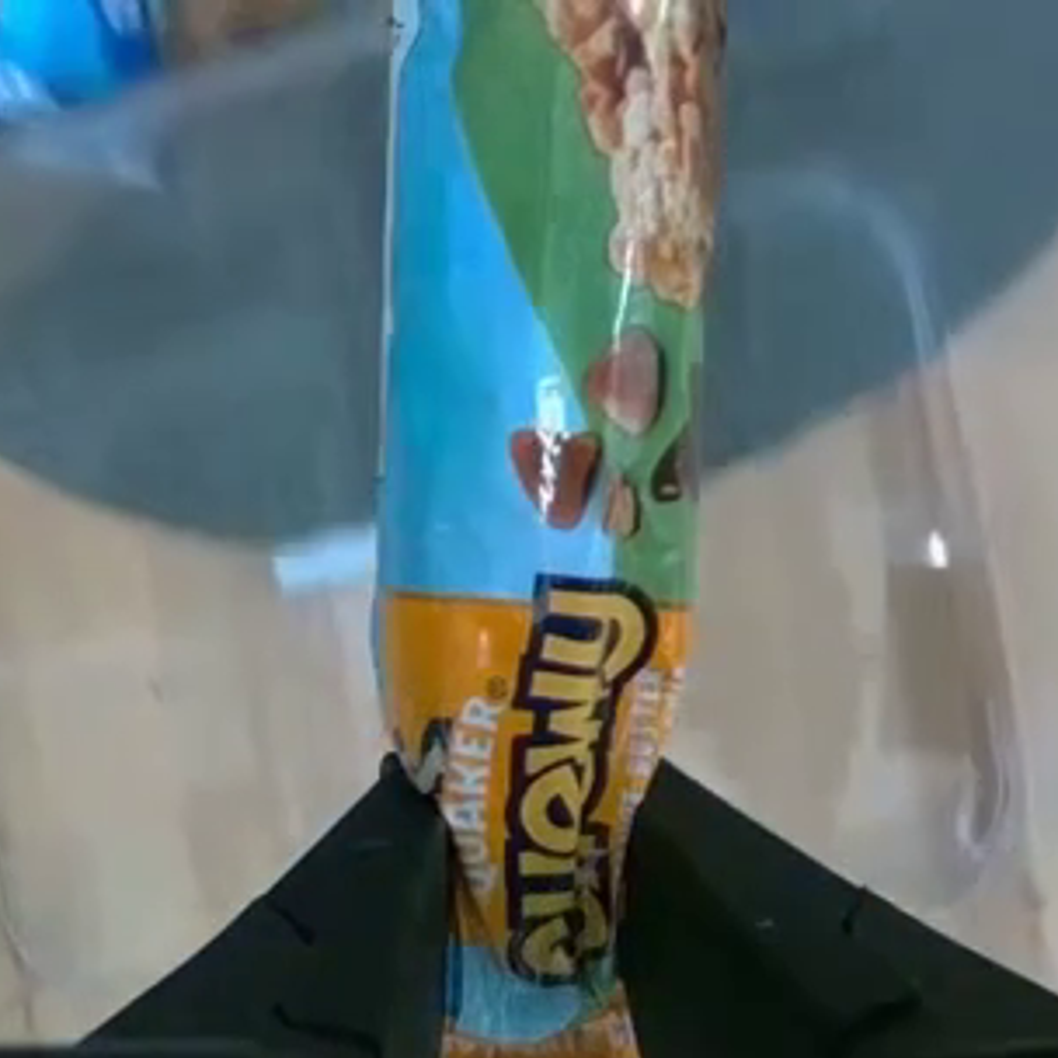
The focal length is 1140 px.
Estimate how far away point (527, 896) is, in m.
0.092
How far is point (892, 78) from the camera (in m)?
0.209
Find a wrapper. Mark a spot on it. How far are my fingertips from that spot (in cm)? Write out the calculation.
Where the fingertips would meet: at (552, 807), depth ≈ 10.9 cm
Wrapper: at (555, 88), depth ≈ 8.3 cm
Ahead = object depth - fingertip depth = 8.3 - 10.9 = -2.6 cm
Right of the fingertips ≈ -0.2 cm
Down from the fingertips ≈ -5.7 cm
Distance = √(ahead² + right² + down²) = √((-2.6)² + (-0.2)² + (-5.7)²) = 6.3 cm
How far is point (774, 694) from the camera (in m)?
0.224
